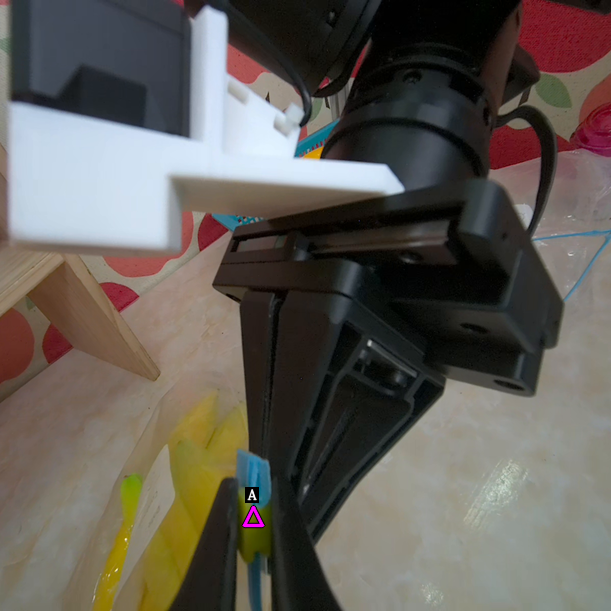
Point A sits 0.7 inches from the gripper's fingertips.
